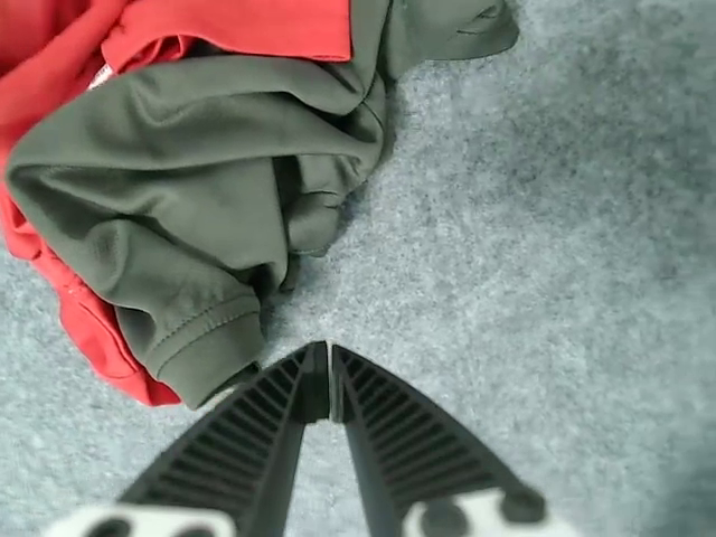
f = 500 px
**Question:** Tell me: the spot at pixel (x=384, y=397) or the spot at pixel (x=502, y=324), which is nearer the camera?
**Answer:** The spot at pixel (x=384, y=397).

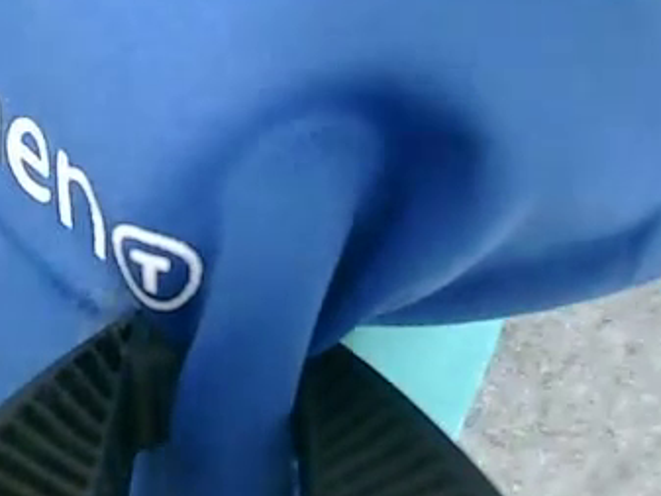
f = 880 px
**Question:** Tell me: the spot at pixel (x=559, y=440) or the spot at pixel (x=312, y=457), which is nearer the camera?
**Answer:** The spot at pixel (x=312, y=457).

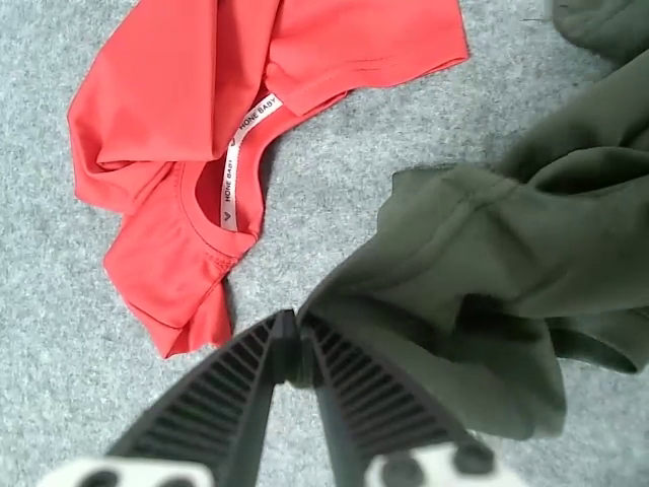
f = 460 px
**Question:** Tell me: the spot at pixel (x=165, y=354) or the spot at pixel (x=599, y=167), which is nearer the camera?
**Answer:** The spot at pixel (x=599, y=167).

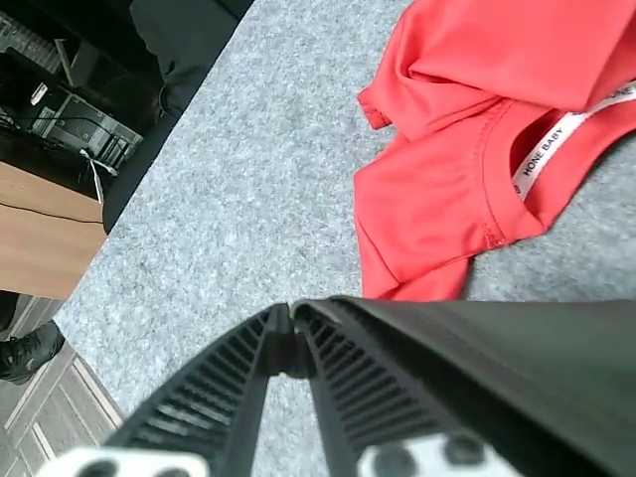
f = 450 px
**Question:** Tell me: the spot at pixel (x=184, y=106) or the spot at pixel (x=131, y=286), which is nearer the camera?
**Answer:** The spot at pixel (x=131, y=286).

